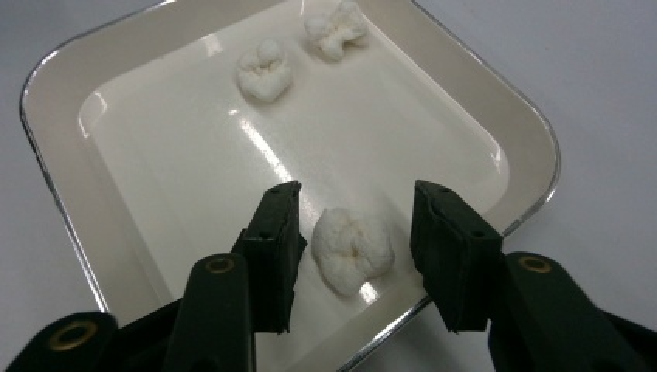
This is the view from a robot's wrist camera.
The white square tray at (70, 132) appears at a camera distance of 12.6 cm.
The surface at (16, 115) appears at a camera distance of 13.4 cm.
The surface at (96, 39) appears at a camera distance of 13.0 cm.
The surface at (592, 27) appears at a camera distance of 16.6 cm.
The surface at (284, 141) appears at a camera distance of 13.0 cm.
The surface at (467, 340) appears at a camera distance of 10.4 cm.
